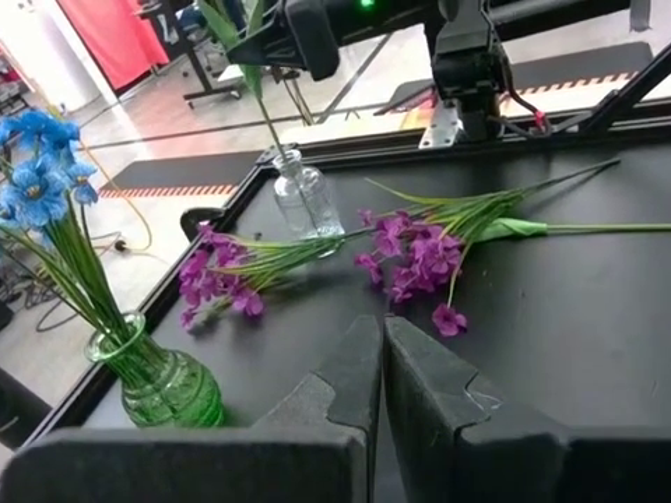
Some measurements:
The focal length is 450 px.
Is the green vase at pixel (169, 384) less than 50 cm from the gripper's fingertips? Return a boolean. True
